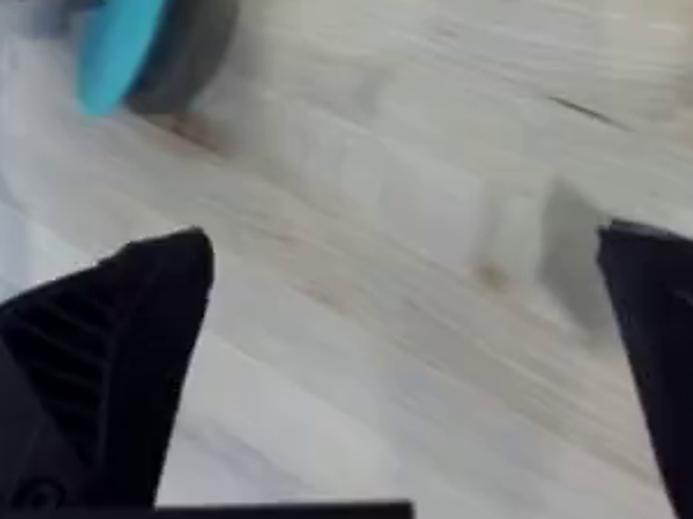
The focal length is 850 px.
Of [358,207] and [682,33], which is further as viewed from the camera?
[358,207]

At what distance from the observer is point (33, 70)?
530mm

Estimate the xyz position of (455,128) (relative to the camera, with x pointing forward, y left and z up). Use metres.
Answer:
(0.382, -0.050, 0.060)

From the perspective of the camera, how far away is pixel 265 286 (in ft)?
1.474

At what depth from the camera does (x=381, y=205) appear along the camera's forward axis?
0.407 metres

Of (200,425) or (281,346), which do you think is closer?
(281,346)

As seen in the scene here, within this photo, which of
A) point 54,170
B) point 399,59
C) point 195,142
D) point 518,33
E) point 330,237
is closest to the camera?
point 518,33

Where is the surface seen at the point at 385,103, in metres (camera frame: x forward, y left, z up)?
(0.400, -0.019, 0.075)

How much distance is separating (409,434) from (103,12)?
28.8cm

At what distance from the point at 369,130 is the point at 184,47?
5.01 inches

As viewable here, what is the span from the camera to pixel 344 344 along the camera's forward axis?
42.7 centimetres

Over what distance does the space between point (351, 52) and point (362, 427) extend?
0.184m

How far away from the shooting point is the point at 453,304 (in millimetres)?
391

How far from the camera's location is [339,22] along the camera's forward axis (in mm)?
410

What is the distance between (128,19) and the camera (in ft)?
1.459

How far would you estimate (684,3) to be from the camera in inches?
12.76

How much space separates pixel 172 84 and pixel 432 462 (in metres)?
0.245
